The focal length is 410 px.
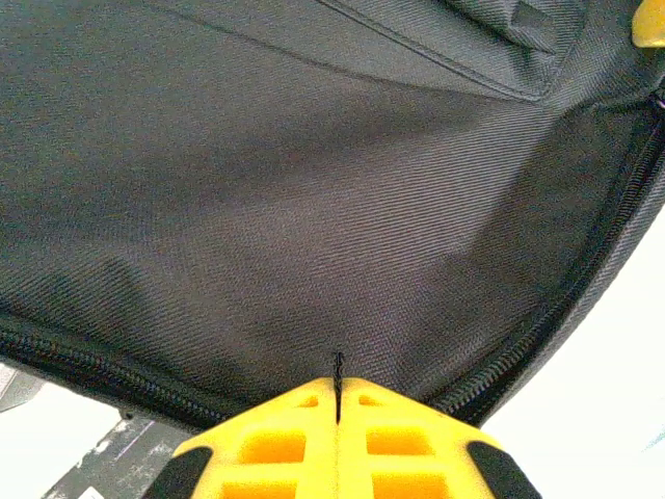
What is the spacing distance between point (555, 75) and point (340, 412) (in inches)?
7.12

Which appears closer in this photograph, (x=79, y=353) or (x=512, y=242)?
(x=79, y=353)

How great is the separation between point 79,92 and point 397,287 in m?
0.134

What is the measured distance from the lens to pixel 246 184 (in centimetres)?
14.1

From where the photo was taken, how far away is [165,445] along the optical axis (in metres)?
0.237

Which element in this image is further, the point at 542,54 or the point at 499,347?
the point at 542,54

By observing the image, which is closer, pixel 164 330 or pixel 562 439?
pixel 164 330

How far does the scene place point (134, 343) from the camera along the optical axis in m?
0.112

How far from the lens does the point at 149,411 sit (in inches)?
4.14

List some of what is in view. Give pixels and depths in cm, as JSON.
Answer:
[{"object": "zip", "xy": [561, 312], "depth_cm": 13.4}, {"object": "backpack", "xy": [312, 187], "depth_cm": 14.5}]

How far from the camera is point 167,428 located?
239mm

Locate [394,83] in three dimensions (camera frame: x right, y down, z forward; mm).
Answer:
(26, -69, 173)

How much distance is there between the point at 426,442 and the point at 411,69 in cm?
15.3

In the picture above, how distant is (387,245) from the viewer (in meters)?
0.142

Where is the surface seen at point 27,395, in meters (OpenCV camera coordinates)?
(-0.178, 0.086, 0.235)

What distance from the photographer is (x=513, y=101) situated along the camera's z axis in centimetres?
18.0

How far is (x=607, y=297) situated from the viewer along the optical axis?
264 mm

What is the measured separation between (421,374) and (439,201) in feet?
0.209
